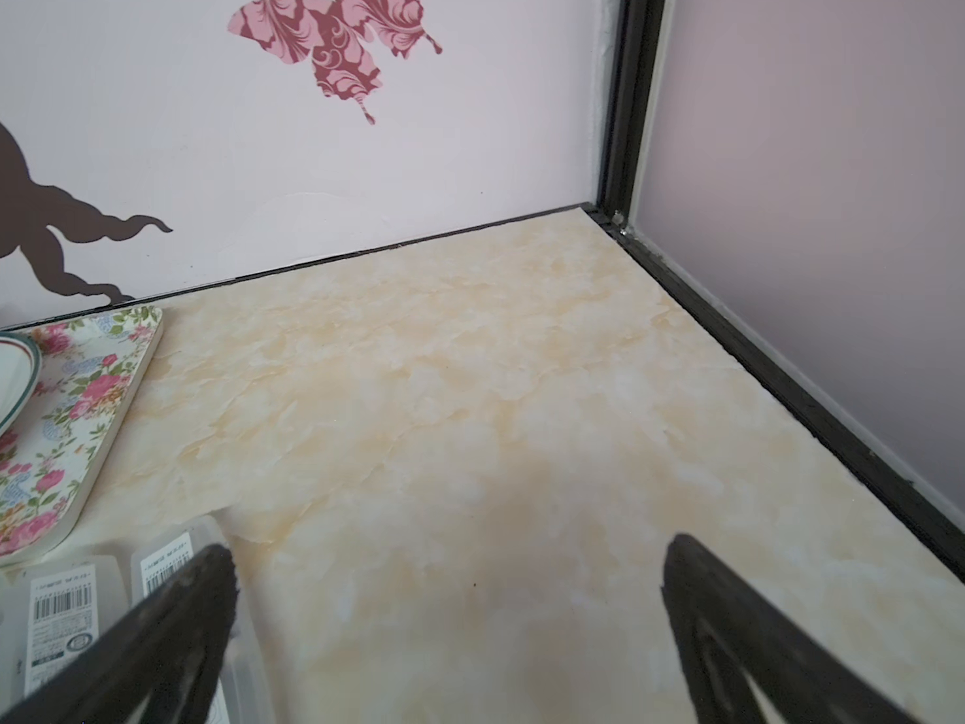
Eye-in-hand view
* **the floral tray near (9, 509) z distance from camera:** 27.2 centimeters
* **sideways move to the floral tray:** 27.5 centimeters to the left
